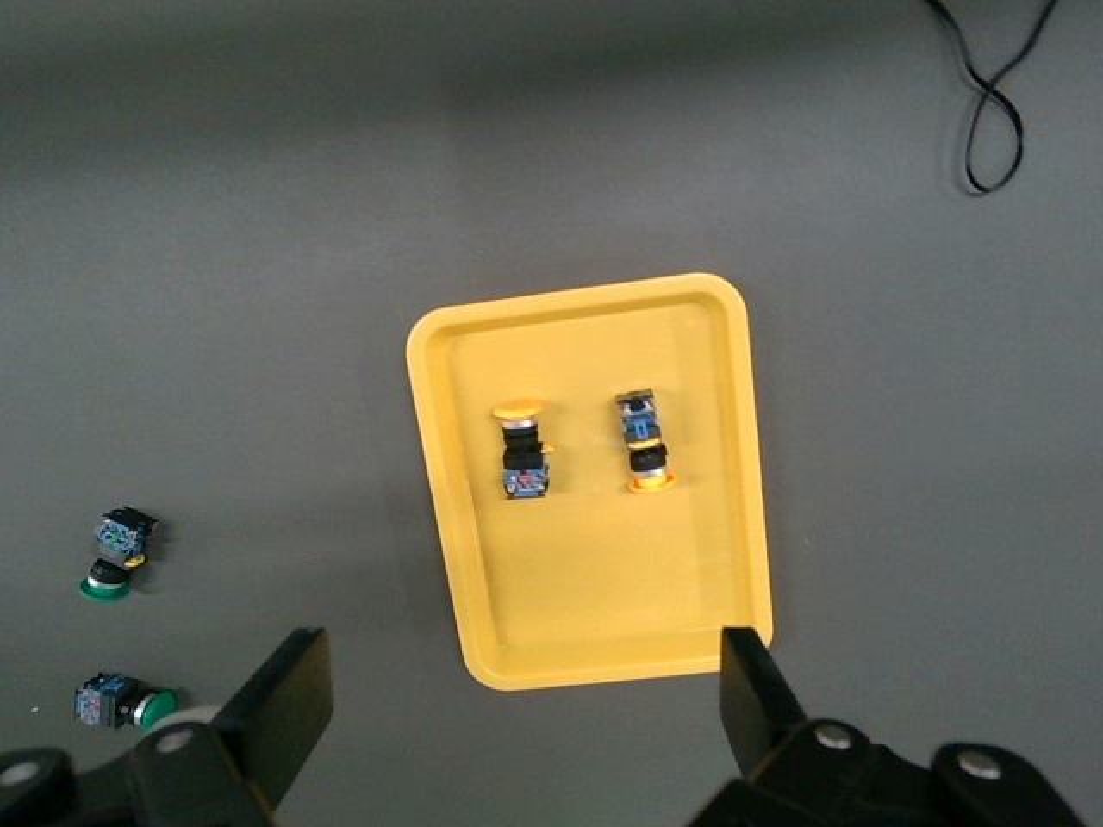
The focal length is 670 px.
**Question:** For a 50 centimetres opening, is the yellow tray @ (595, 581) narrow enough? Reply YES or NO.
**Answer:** YES.

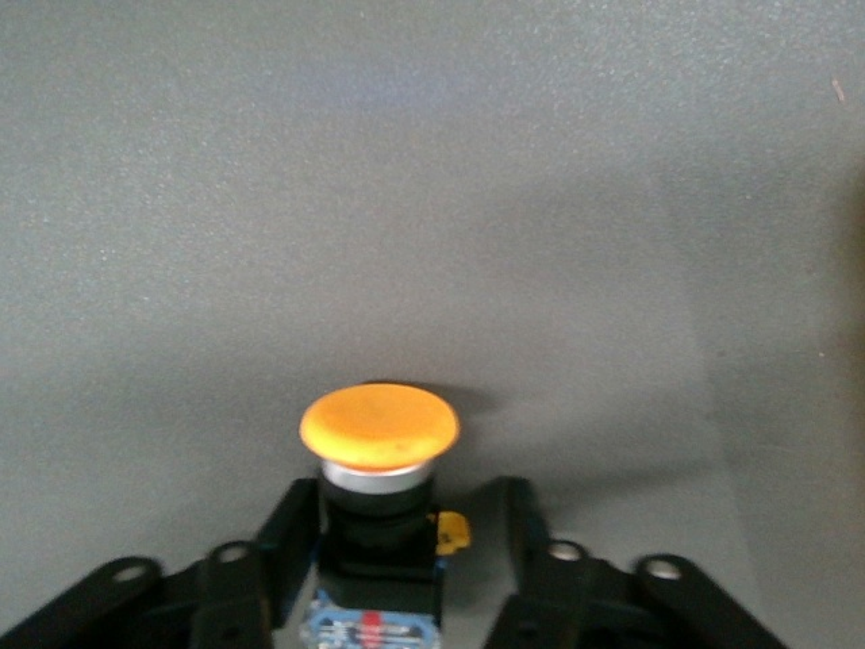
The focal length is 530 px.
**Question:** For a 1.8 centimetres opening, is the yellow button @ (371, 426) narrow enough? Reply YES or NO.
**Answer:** NO.

